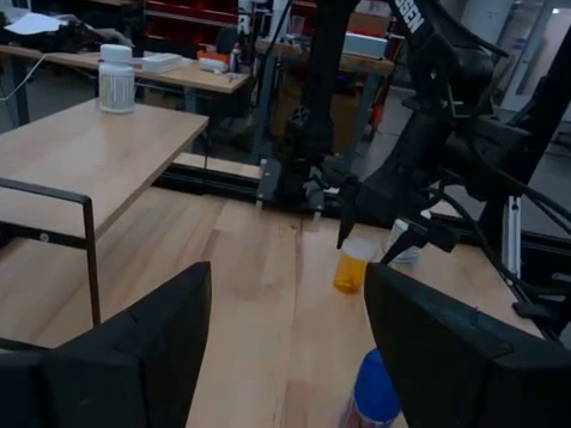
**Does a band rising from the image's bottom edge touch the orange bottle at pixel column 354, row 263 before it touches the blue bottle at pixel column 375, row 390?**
no

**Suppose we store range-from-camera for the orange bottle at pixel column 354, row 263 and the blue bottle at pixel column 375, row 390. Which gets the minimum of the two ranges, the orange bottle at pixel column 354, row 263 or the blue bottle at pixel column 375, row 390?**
the blue bottle

